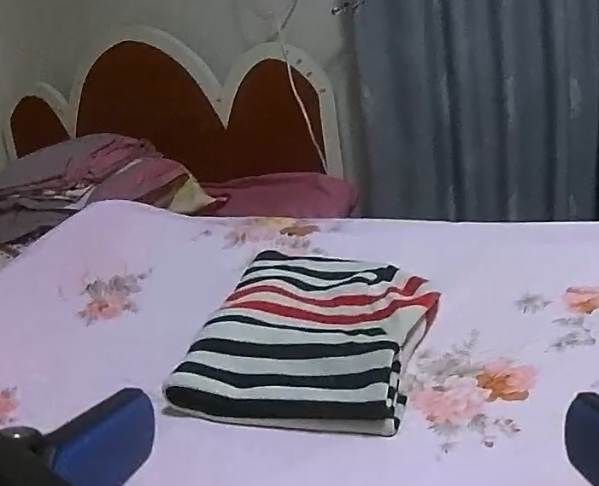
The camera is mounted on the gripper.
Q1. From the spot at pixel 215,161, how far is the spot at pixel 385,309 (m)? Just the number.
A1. 1.607

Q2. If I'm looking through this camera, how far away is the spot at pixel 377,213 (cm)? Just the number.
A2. 202.2

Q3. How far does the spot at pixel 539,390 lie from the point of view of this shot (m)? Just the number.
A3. 0.535

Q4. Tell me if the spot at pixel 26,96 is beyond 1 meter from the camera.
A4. Yep.

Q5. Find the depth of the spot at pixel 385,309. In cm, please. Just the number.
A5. 64.3

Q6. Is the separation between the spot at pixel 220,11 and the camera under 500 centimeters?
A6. Yep.

